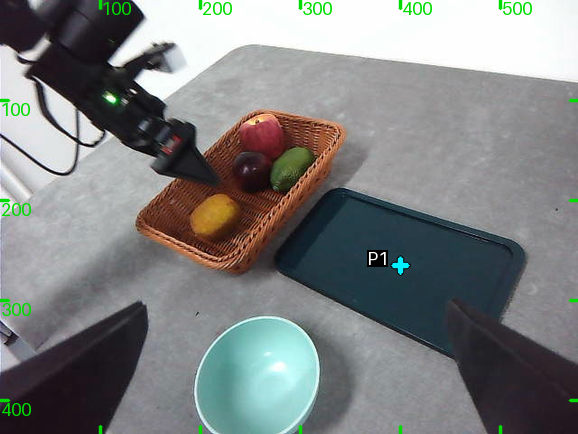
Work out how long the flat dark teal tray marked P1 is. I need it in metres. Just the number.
0.270
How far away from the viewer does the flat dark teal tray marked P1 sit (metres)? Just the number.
0.488
